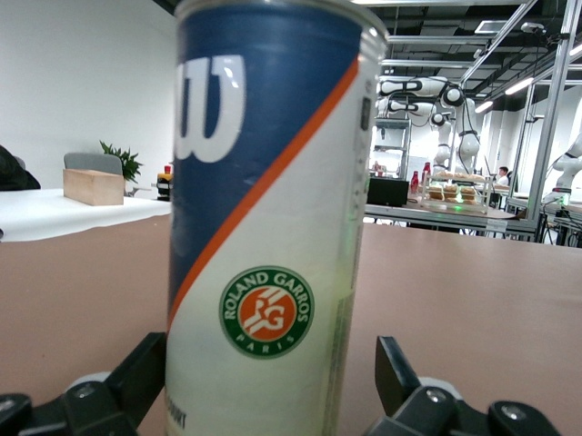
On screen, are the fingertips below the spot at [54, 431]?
No.
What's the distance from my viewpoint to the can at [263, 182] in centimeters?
10 centimeters.
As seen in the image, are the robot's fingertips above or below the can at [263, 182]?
Below.
